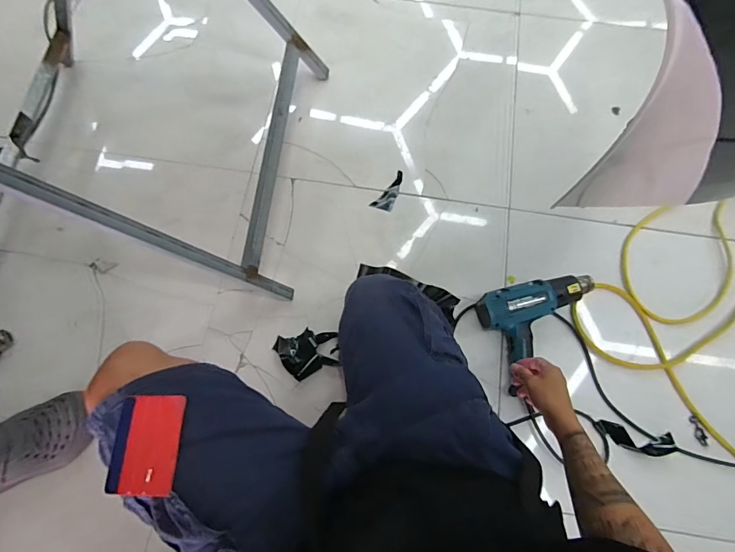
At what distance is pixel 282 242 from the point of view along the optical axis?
2.987 feet

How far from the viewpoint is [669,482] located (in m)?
0.78

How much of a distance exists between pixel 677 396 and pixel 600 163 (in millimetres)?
744

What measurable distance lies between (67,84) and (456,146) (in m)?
0.99

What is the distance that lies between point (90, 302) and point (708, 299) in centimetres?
132.3

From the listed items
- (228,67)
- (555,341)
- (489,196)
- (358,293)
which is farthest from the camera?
(228,67)

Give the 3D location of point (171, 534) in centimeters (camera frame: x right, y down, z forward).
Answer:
(-20.6, 27.2, 43.1)

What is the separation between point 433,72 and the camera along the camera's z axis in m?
1.03

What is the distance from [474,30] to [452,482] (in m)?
1.16

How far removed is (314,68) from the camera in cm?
102.1

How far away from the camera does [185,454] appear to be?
0.45 meters

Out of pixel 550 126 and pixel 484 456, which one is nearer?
pixel 484 456

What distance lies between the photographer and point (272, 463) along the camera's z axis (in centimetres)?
46.9

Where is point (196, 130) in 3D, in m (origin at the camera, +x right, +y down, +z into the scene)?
(-0.425, -0.362, 1.019)

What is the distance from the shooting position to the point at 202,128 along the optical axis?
3.359 feet

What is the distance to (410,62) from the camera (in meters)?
1.05

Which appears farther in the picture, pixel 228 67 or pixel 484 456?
pixel 228 67

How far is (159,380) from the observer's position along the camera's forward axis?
1.538 ft

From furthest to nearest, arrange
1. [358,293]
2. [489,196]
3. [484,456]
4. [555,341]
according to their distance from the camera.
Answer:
1. [489,196]
2. [555,341]
3. [358,293]
4. [484,456]

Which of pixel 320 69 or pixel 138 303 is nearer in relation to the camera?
pixel 138 303

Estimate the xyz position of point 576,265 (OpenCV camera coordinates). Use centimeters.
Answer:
(45.9, -2.2, 89.7)

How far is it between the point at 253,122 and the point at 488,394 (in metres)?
0.84

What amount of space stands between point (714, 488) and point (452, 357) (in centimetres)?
62.8
